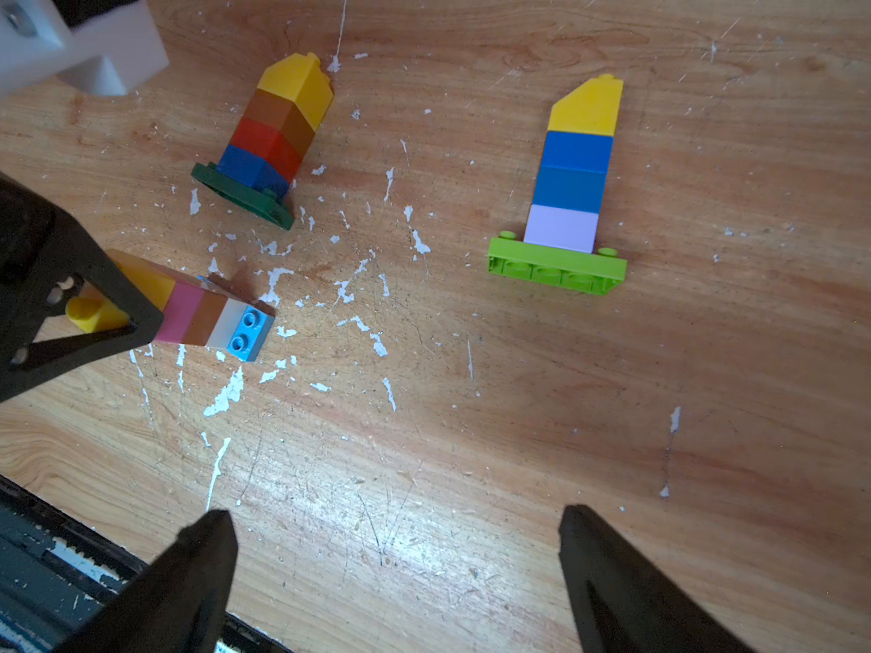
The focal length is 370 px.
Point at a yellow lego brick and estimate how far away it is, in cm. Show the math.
Pixel: (583, 112)
Endpoints: (559, 100), (619, 106)
Size in the image = sqrt((619 - 559)^2 + (106 - 100)^2) = 60 px
True size: about 2.9 cm
Distance = focal length * true size / size in the image = 370 * 2.9 / 60 = 17.9 cm
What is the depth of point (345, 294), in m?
0.238
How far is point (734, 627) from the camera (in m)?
0.168
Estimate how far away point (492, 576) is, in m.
0.193
